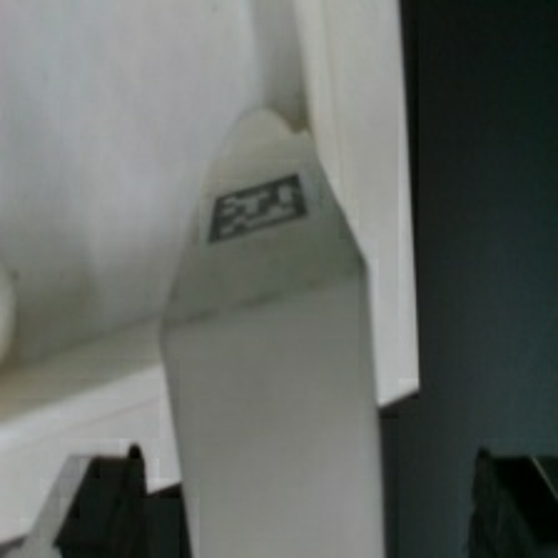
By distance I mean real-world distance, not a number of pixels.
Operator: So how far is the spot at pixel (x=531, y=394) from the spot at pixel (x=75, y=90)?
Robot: Best guess: 19.5 centimeters.
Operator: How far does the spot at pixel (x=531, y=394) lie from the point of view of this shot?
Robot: Depth: 17.4 centimeters.
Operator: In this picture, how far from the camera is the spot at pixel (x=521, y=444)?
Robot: About 17.9 centimeters.
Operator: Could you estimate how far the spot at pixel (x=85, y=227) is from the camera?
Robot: The depth is 14.3 centimeters.
